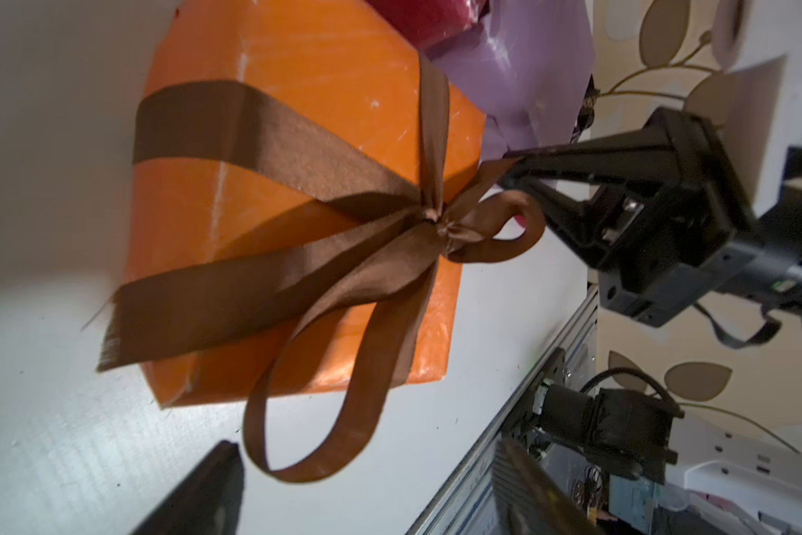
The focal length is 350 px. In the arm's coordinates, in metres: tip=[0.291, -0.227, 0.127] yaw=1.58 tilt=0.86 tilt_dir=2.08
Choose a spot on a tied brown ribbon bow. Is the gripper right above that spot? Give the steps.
Tied brown ribbon bow: pixel (192, 308)
Spot straight below the gripper: (344, 442)
Gap right in the picture ≈ -0.032 m
Gap up in the picture ≈ 0.039 m
Picture right, in the arm's axes = (cos(yaw), sin(yaw)) = (cos(1.58), sin(1.58)) = (-0.009, 1.000)
Picture up, in the arm's axes = (-sin(yaw), cos(yaw)) = (-1.000, -0.009)
Move = gap right × picture right + gap up × picture up = -0.032 × (-0.009, 1.000) + 0.039 × (-1.000, -0.009) = (-0.039, -0.032) m
Goal = tip + move = (0.291, -0.227) + (-0.039, -0.032) = (0.252, -0.259) m
Length of the move = √((-0.039)² + (-0.032)²) = 0.050 m
Lined up (within 0.02 m)? 0.050 ≥ 0.02, so no
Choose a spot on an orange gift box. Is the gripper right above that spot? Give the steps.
Orange gift box: pixel (275, 27)
Spot straight below the gripper: (344, 442)
Gap right in the picture ≈ -0.007 m
Gap up in the picture ≈ 0.114 m
Picture right, in the arm's axes = (cos(yaw), sin(yaw)) = (cos(1.58), sin(1.58)) = (-0.009, 1.000)
Picture up, in the arm's axes = (-sin(yaw), cos(yaw)) = (-1.000, -0.009)
Move = gap right × picture right + gap up × picture up = -0.007 × (-0.009, 1.000) + 0.114 × (-1.000, -0.009) = (-0.114, -0.008) m
Goal = tip + move = (0.291, -0.227) + (-0.114, -0.008) = (0.177, -0.235) m
Length of the move = √((-0.114)² + (-0.008)²) = 0.114 m
Lined up (within 0.02 m)? 0.114 ≥ 0.02, so no
